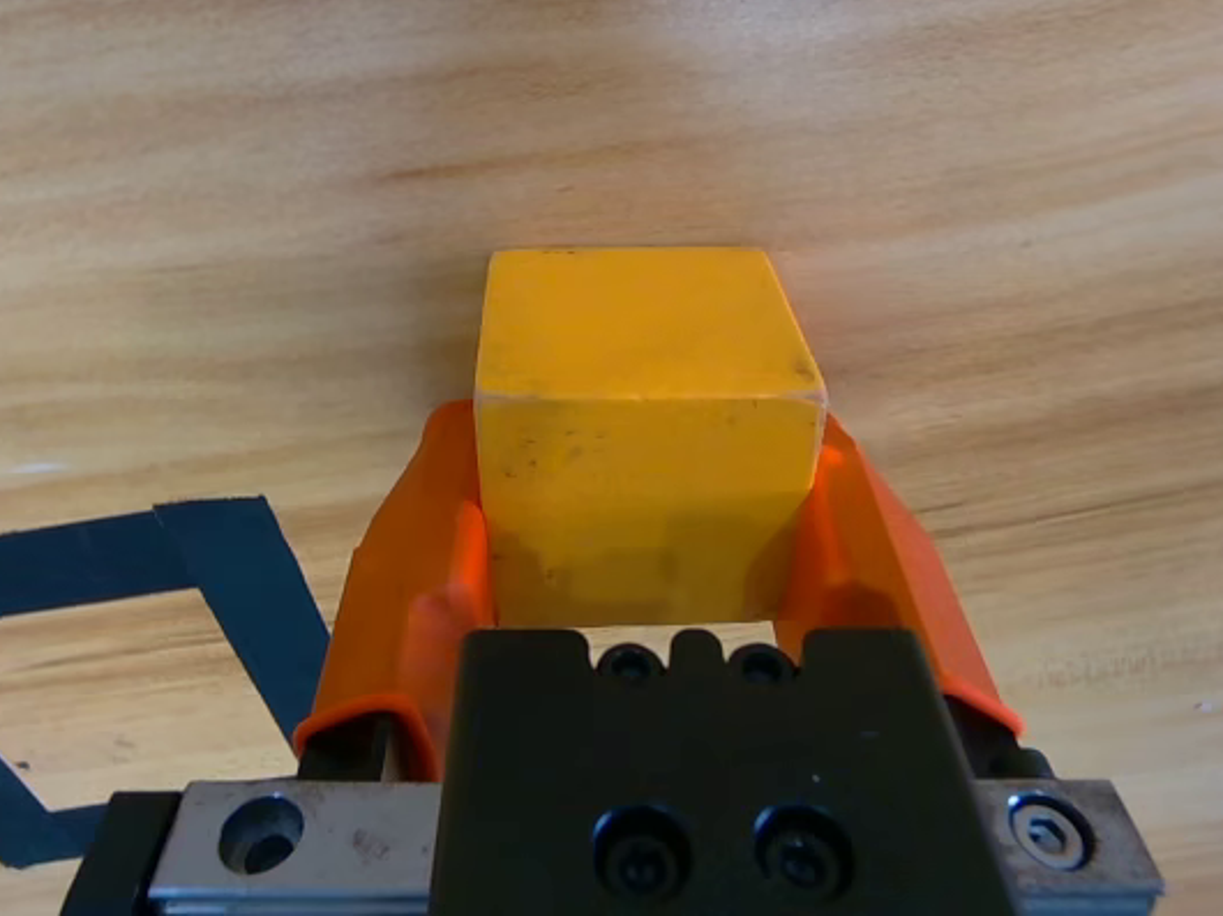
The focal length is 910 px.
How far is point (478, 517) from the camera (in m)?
0.115
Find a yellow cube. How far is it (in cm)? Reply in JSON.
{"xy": [647, 374], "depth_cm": 10.9}
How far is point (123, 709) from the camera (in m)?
0.187
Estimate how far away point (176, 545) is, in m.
0.161
